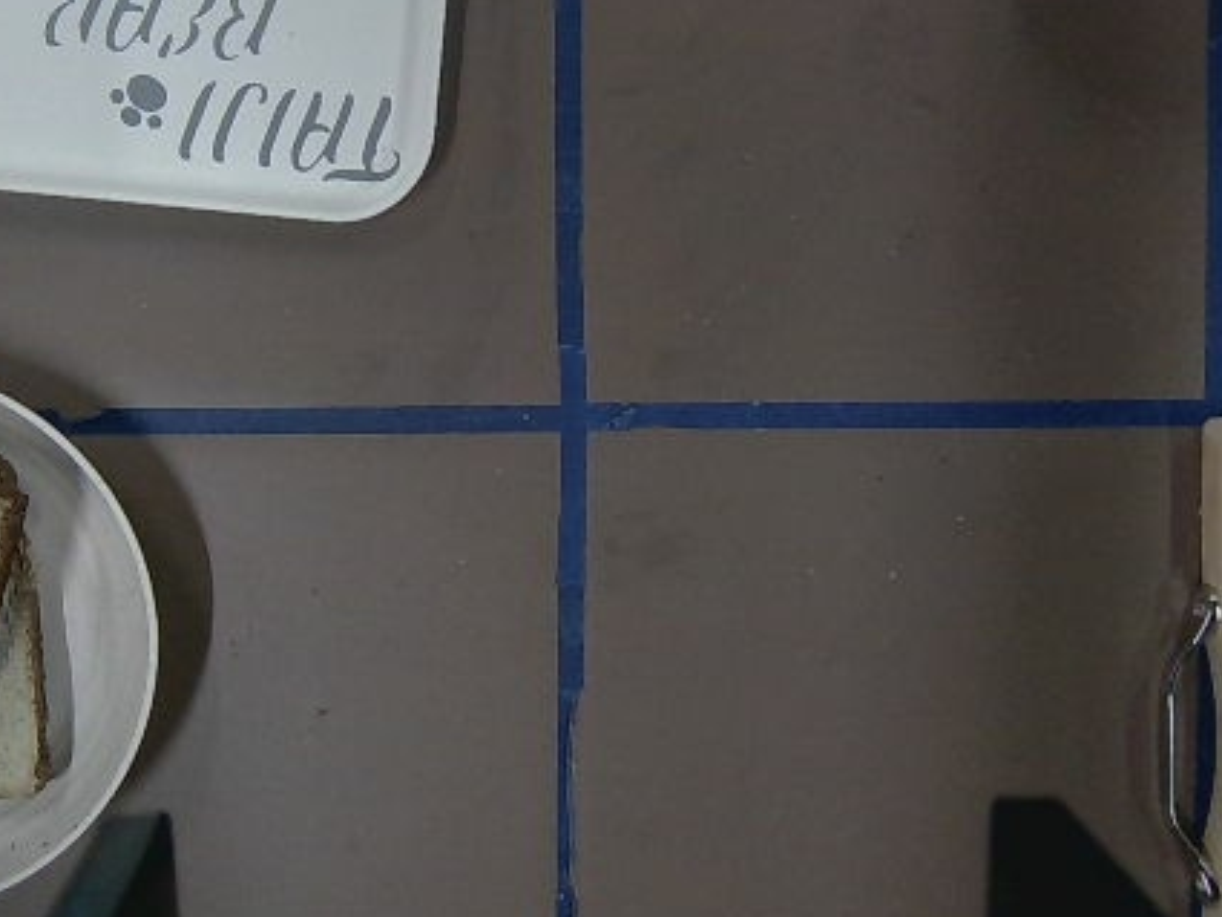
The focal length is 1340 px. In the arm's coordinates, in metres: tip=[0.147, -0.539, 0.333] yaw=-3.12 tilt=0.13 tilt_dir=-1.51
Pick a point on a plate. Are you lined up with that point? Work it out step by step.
Plate: at (99, 616)
Where the gripper would land: (518, 528)
Offset right in the picture ≈ -0.155 m
Offset up in the picture ≈ -0.028 m
Picture right, in the arm's axes = (cos(yaw), sin(yaw)) = (cos(-3.12), sin(-3.12)) = (-1.000, -0.022)
Picture up, in the arm's axes = (-sin(yaw), cos(yaw)) = (0.022, -1.000)
Move = offset right × picture right + offset up × picture up = -0.155 × (-1.000, -0.022) + (-0.028) × (0.022, -1.000) = (0.154, 0.031) m
Target = tip + move = (0.147, -0.539) + (0.154, 0.031) = (0.301, -0.508) m
Length of the move = √(0.154² + 0.031²) = 0.157 m
Lined up (within 0.02 m)? 0.157 ≥ 0.02, so no
